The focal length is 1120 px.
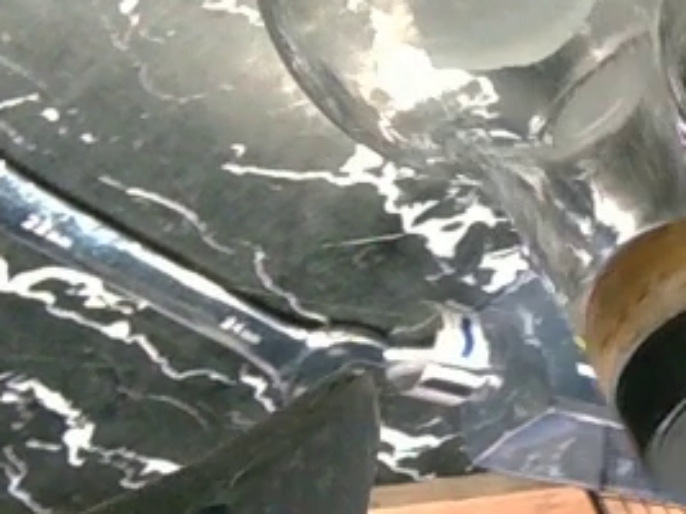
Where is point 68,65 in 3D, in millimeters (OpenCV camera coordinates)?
(-80, -58, 367)

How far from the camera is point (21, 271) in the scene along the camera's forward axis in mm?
414

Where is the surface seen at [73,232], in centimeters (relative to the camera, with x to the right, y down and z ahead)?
(-8.6, -0.8, 40.3)

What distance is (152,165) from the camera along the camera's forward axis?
39.5cm

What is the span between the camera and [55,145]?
15.17 inches

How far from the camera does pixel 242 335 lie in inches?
17.33

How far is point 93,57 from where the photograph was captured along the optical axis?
1.203ft

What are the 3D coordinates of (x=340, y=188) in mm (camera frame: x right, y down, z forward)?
(1, -25, 414)

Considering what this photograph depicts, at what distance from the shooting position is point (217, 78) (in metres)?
0.378

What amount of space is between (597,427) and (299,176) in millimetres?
138

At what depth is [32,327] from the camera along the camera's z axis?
430 millimetres

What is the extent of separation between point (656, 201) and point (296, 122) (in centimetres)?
25.3

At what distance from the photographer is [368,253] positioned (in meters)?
0.434

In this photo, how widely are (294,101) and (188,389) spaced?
135 millimetres

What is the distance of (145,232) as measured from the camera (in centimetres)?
41.2
